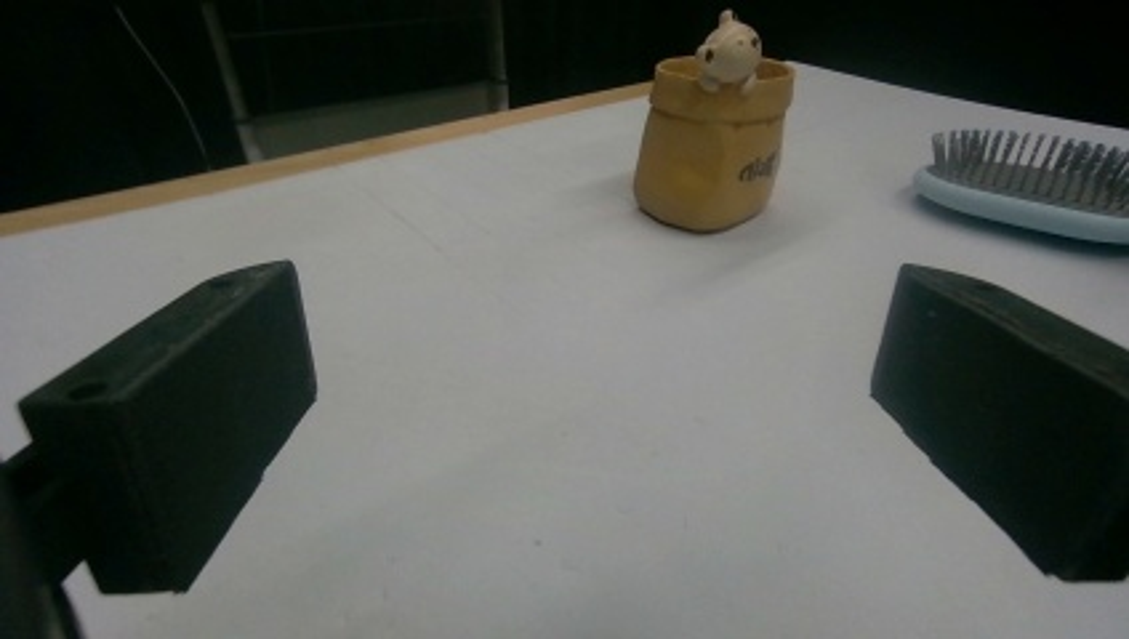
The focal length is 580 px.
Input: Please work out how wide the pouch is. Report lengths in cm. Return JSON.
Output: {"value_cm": 7.6}
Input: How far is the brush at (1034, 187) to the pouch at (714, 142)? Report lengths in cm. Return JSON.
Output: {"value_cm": 20.0}
